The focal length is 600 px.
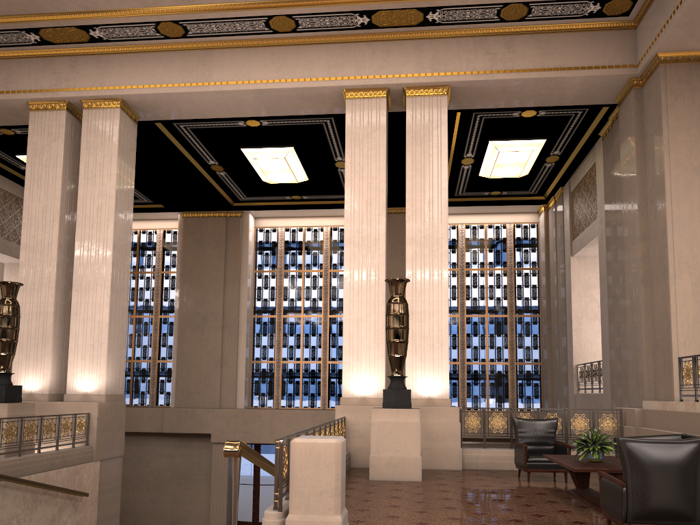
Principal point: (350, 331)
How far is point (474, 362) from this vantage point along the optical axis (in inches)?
666

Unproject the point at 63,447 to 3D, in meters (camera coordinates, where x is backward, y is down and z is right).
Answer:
(-9.92, 1.91, -4.71)

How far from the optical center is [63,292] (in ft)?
35.5

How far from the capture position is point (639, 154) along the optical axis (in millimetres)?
9759

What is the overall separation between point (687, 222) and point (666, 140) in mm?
1292

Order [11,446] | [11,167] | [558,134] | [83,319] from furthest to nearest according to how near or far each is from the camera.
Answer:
[11,167] → [558,134] → [83,319] → [11,446]

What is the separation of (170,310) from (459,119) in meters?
10.4

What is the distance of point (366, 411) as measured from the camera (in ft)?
31.2

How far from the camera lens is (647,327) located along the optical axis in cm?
947

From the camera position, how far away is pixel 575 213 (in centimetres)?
1424

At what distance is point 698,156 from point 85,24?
999cm

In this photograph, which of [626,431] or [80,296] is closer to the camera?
[626,431]

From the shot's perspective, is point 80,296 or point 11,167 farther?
point 11,167

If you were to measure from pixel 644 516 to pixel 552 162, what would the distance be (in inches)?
430

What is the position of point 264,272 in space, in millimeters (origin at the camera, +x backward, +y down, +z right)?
(-17797, -1750, -2535)

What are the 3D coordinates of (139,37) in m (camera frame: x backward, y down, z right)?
(-10.42, -5.08, -3.65)

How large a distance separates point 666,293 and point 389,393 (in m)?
4.43

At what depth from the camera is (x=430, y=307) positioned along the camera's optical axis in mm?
9850

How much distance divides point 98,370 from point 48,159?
3937 millimetres

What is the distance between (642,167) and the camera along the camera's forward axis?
31.9 feet

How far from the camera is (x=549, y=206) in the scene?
16.4 metres

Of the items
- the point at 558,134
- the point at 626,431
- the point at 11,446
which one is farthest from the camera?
the point at 558,134

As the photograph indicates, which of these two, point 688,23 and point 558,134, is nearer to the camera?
point 688,23
